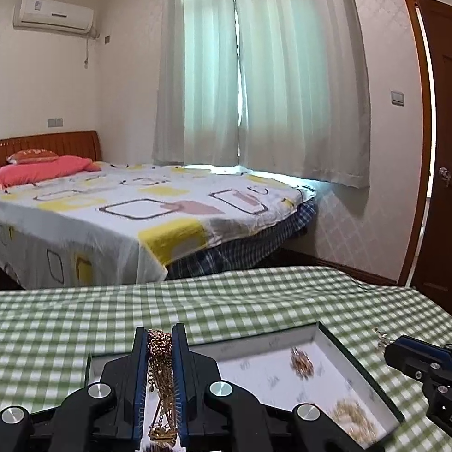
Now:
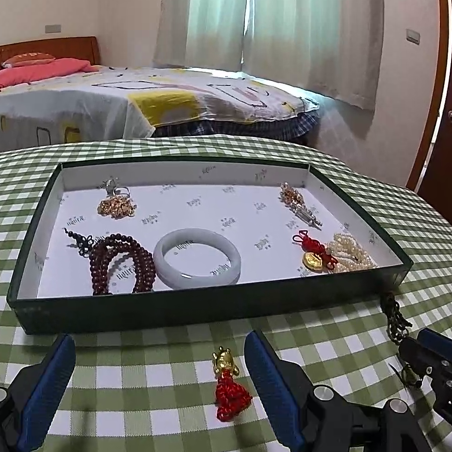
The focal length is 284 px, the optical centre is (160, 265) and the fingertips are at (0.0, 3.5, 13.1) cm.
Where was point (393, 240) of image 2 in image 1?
[388, 399]
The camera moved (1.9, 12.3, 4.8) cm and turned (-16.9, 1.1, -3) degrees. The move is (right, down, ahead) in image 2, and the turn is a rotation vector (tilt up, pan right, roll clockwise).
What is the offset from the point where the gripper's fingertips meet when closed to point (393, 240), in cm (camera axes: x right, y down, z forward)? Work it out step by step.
Same point in image 1: (388, 399)
Lens distortion: too large to triangulate
Depth ≈ 21.4 cm
Right of the camera ≈ 23.5 cm
Down from the camera ≈ -2.4 cm
From the fingertips = (right, down, depth) - fingertips = (23.5, -2.4, 21.4) - (0.0, 3.5, 13.1) = (23.5, -5.9, 8.3) cm
If I closed now, would that point be between the fingertips? no
